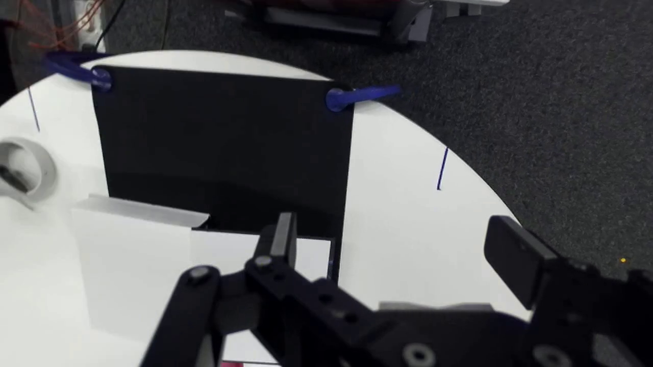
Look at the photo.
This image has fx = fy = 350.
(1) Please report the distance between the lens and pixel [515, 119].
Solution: Maybe 116.0 centimetres.
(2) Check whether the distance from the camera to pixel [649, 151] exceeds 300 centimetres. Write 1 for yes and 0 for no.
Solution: 0
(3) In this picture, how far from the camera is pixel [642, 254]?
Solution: 123.3 centimetres, roughly.
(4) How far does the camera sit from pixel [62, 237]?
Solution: It's 60.1 centimetres away.
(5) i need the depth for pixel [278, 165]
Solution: About 49.6 centimetres.
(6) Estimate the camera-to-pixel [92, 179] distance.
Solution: Roughly 55.3 centimetres from the viewpoint.
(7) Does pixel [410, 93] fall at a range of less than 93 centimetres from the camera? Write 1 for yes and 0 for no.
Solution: 0
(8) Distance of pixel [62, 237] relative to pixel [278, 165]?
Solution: roughly 41.6 centimetres
